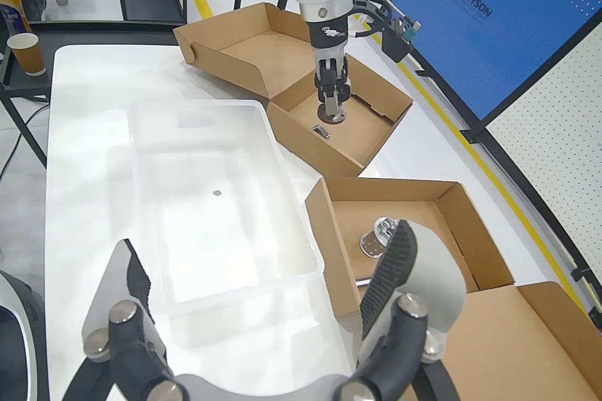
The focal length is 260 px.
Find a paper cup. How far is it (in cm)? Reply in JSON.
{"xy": [24, 46], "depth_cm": 64.5}
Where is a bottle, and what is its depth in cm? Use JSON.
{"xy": [19, 24], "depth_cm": 69.0}
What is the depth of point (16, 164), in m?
0.94
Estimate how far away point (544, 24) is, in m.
1.16
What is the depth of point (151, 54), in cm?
53.4
